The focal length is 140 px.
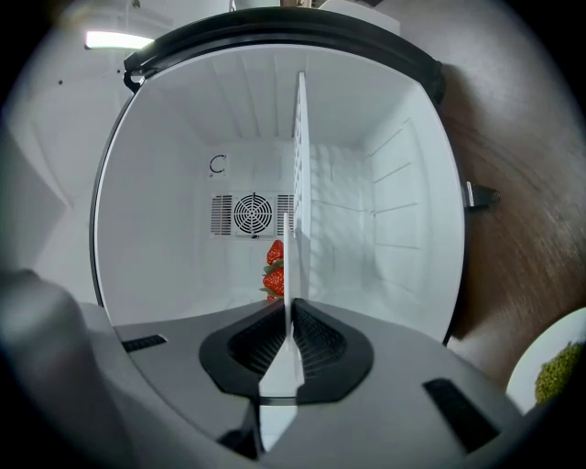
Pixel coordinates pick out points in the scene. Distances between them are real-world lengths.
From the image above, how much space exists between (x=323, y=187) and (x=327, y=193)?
17 millimetres

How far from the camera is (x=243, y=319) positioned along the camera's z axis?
71mm

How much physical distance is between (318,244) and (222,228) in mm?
215

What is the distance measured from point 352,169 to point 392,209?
14.3 cm

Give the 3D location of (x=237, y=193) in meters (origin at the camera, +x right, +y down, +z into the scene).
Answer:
(-0.122, -0.088, 0.287)

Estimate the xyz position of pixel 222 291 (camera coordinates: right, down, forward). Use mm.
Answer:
(-160, 131, 279)

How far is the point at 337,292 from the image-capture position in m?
0.294

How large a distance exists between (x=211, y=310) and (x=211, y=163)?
1.046ft

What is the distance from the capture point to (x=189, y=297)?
0.769ft

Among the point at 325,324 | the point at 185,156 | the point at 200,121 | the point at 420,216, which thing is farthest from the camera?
the point at 185,156

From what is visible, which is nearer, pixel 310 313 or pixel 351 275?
pixel 310 313

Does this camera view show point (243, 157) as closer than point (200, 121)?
No

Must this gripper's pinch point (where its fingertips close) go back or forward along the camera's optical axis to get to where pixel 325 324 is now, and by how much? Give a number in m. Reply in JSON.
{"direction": "back", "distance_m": 0.036}

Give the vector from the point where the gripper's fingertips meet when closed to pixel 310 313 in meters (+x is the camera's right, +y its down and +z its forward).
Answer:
(0.019, 0.000, -0.023)

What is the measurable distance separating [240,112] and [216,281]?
1.144 feet

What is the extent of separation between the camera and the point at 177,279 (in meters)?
0.216

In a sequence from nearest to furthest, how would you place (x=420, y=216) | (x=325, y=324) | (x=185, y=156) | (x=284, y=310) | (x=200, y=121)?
(x=325, y=324), (x=284, y=310), (x=420, y=216), (x=200, y=121), (x=185, y=156)

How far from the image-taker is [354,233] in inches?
11.82

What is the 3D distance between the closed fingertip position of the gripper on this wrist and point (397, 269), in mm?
208

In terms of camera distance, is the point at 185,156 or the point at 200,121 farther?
the point at 185,156

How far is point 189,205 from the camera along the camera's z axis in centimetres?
26.0

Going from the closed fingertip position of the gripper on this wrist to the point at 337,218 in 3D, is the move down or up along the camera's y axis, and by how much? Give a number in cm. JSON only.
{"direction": "up", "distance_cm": 8.7}

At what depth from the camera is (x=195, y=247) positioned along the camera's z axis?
279 mm

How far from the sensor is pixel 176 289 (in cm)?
20.9

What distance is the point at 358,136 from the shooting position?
10.02 inches

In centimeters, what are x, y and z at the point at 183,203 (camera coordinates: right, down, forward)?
(-22.8, -6.2, 24.2)

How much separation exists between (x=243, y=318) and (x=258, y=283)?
0.227 m
